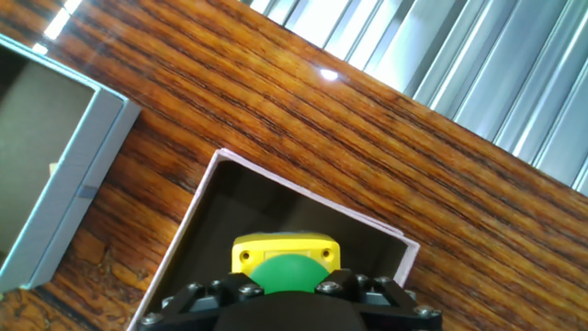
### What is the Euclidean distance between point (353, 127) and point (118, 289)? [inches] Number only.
8.9

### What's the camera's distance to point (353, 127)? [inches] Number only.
13.5

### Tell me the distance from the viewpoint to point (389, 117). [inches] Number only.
13.6

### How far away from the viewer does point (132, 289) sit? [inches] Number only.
12.8

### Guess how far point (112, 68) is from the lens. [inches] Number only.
13.3

